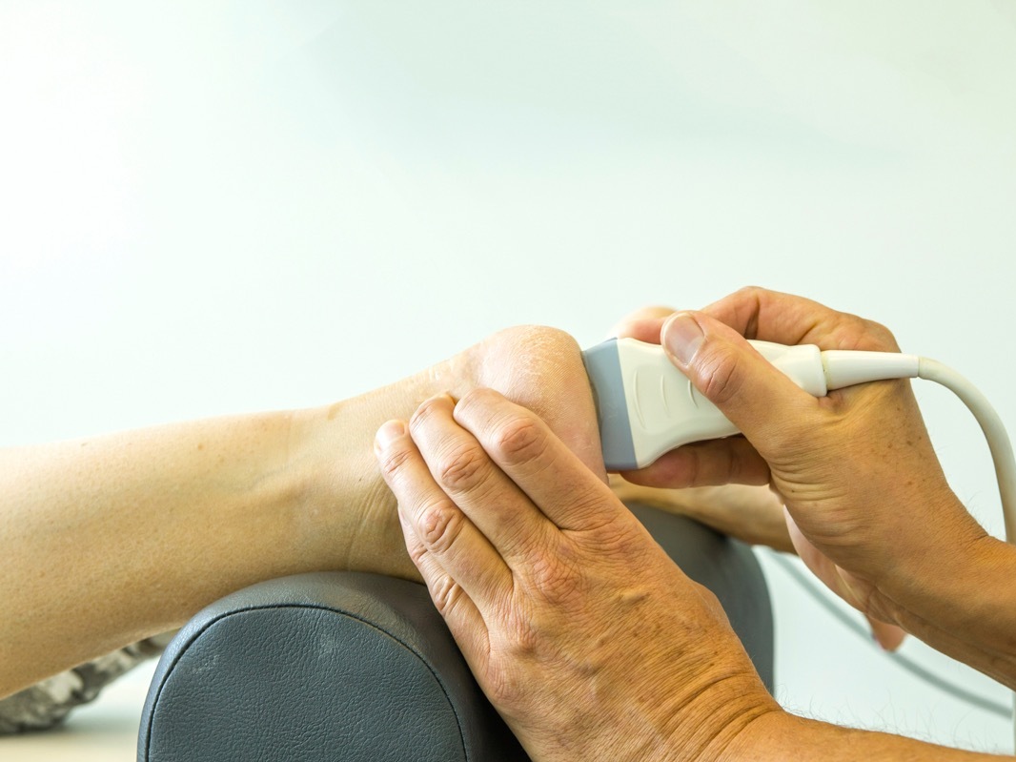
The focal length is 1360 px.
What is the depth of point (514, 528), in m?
0.477
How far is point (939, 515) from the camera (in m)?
0.550
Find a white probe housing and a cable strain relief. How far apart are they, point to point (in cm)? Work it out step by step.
White probe housing: pixel (690, 417), depth ≈ 54.7 cm
Cable strain relief: pixel (865, 367), depth ≈ 53.9 cm
Difference across the image ≈ 7.2 cm
Depth difference = 54.7 − 53.9 = 0.8 cm
Distance = √(difference across the image² + depth difference²) = √(7.2² + 0.8²) = 7.2 cm
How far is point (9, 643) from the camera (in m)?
0.543
